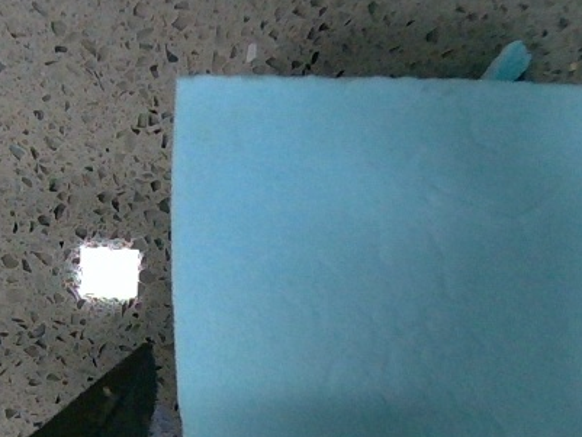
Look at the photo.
> How far does the camera sit from the spot at pixel (389,337)?
a) 10.7 cm
b) 6.2 cm
b) 6.2 cm
> What depth does the camera see the spot at pixel (251,103) at?
a) 1.5 cm
b) 3.0 cm
c) 5.9 cm
d) 0.8 cm
c) 5.9 cm
> Would you say the spot at pixel (209,173) is behind the spot at pixel (96,347), depth-wise, from the camera's view?
a) Yes
b) No
b) No
